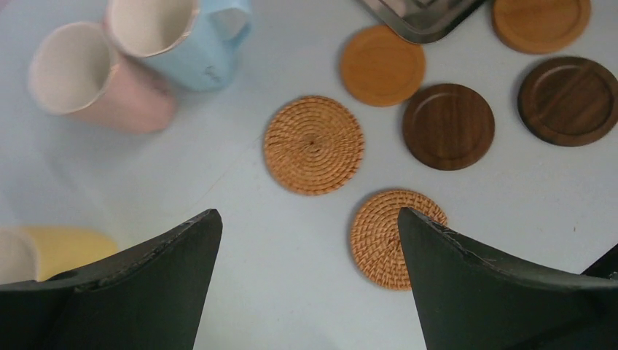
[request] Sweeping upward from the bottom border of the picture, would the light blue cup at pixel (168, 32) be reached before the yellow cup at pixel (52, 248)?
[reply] no
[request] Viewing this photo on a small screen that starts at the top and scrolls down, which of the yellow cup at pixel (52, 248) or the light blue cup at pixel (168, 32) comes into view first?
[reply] the light blue cup
